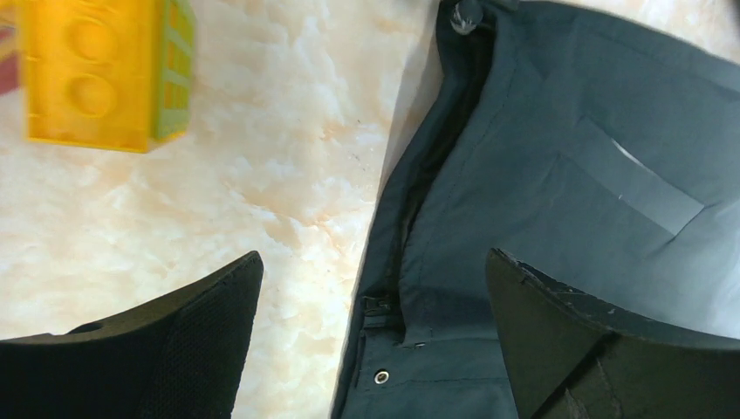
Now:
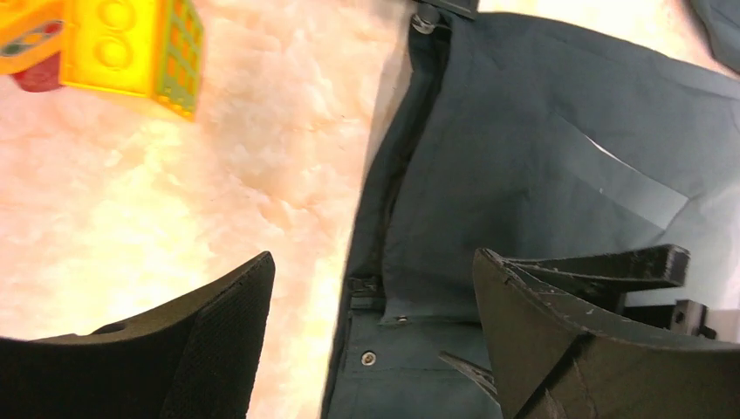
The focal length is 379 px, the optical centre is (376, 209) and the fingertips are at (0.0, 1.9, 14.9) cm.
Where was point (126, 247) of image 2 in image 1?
[113, 276]
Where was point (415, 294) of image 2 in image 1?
[434, 317]
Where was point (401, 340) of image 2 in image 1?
[417, 359]
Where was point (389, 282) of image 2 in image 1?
[406, 302]
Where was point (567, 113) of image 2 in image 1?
[598, 116]
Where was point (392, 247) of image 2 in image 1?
[409, 266]
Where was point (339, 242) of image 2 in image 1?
[351, 259]
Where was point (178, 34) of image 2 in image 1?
[174, 51]
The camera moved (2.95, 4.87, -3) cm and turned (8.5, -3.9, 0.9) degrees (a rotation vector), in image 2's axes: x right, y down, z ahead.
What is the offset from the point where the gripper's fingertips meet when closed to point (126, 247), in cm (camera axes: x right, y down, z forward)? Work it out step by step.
In image 1: (113, 276)
Lens distortion: small
With the camera's turn undone = (113, 276) rotated by (-8.5, 3.9, -0.9) degrees = (142, 336)
Parallax in y = 336 - 247 = 89 px
Pixels from centre = 336 - 209 = 127 px
Depth = (focal length * move down - pixels from centre * move ahead) / parallax = (379 * 4.87 - 127 * (-3)) / 89 = (1845.73 - (-381)) / 89 = 2226.73 / 89 = 25.0 cm
Right of the camera ~ -16.7 cm
Down from the camera ~ 2.5 cm
Offset = (right, down, depth) - fingertips = (-16.7, 2.5, 25.0) - (0.0, 1.9, 14.9) = (-16.7, 0.6, 10.1) cm
Would the fingertips close on that exact spot? no
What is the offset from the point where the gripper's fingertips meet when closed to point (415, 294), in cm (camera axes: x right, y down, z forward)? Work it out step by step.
In image 1: (434, 317)
Lens distortion: small
With the camera's turn undone = (434, 317) rotated by (-8.5, 3.9, -0.9) degrees = (467, 382)
Parallax in y = 382 - 294 = 88 px
Pixels from centre = 382 - 209 = 173 px
Depth = (focal length * move down - pixels from centre * move ahead) / parallax = (379 * 4.87 - 173 * (-3)) / 88 = (1845.73 - (-519)) / 88 = 2364.73 / 88 = 26.9 cm
Right of the camera = (x - centre x) * depth / focal length = (415 - 376) * 26.9 / 379 = 2.8 cm
Down from the camera = (y - centre y) * depth / focal length = (294 - 209) * 26.9 / 379 = 6.0 cm
Offset = (right, down, depth) - fingertips = (2.8, 6.0, 26.9) - (0.0, 1.9, 14.9) = (2.8, 4.1, 12.0) cm
Would the fingertips close on that exact spot? no
